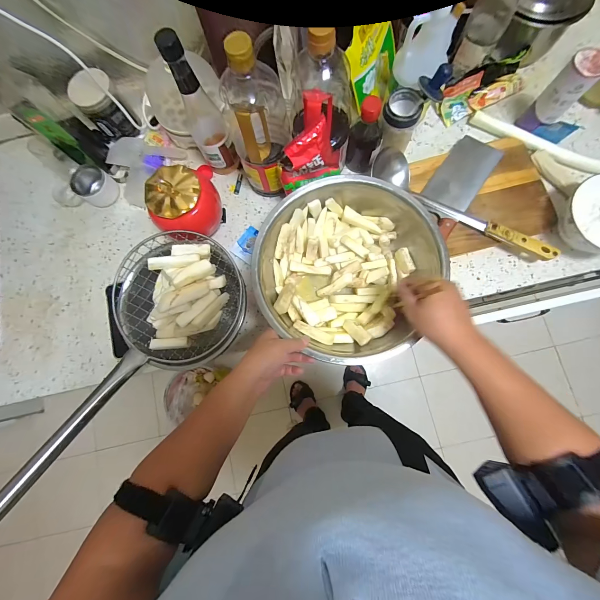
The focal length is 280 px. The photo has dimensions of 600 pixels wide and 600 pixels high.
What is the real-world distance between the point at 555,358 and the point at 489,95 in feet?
3.768

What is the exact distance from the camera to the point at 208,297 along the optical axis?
0.442m

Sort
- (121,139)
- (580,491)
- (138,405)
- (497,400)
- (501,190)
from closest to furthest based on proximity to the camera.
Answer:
(580,491)
(497,400)
(501,190)
(121,139)
(138,405)

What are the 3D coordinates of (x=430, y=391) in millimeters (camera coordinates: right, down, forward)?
(602, 422, 1287)

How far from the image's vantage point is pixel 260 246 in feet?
1.436

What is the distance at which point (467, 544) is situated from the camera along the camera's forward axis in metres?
0.162

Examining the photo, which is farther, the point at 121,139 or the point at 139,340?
the point at 121,139

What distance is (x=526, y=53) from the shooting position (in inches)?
21.28

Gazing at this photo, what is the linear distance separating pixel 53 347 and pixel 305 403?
3.023 feet

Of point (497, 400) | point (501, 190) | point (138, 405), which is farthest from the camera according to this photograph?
point (138, 405)

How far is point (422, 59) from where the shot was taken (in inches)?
17.29

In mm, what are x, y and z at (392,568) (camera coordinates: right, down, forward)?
(55, 159, 165)

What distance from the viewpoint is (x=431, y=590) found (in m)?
0.152

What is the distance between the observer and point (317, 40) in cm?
33.9

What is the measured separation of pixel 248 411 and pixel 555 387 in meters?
1.436

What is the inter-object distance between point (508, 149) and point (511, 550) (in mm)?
650

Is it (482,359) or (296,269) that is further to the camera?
(296,269)

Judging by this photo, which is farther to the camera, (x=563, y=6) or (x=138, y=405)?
(x=138, y=405)

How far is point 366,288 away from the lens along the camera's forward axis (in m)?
0.491

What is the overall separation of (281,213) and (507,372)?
0.376m

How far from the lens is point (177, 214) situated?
0.471 metres

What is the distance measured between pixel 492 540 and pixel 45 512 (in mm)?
1941

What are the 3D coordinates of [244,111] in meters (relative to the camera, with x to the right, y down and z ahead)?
(-0.075, -0.252, 0.373)
